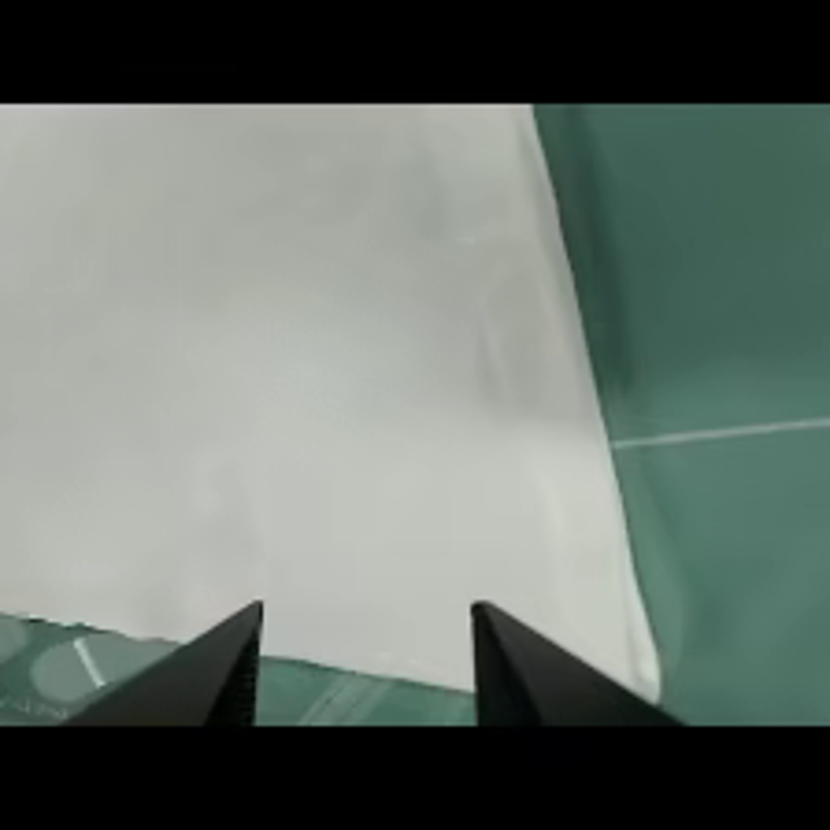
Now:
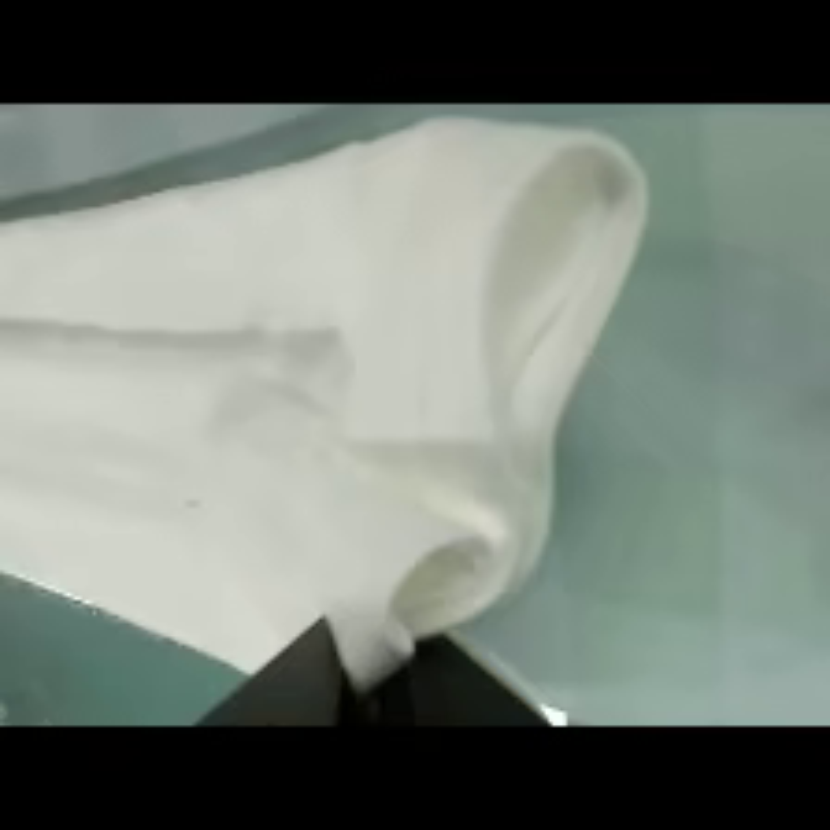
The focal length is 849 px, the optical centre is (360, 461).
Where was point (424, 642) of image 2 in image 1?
on the gripper
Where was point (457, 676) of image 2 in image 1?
on the gripper
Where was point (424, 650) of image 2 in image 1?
on the gripper
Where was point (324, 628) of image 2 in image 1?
on the gripper
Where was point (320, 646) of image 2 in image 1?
on the gripper
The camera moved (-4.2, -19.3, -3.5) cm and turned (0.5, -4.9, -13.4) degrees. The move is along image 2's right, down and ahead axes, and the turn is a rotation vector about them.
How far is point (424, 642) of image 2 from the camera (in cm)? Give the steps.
Same point in image 1: it moves with the camera, so can't triangulate
Depth by eye ≈ 16.6 cm
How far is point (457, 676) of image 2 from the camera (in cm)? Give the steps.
Same point in image 1: it moves with the camera, so can't triangulate
Depth by eye ≈ 15.0 cm
